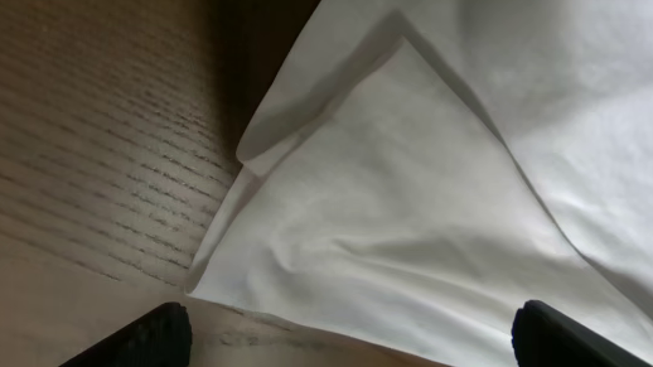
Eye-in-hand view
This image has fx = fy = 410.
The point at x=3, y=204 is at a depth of 6.0 in.
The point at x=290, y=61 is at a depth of 5.8 in.
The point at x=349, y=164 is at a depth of 6.4 in.
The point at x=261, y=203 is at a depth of 6.5 in.
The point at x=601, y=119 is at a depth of 6.7 in.
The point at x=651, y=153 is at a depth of 7.0 in.
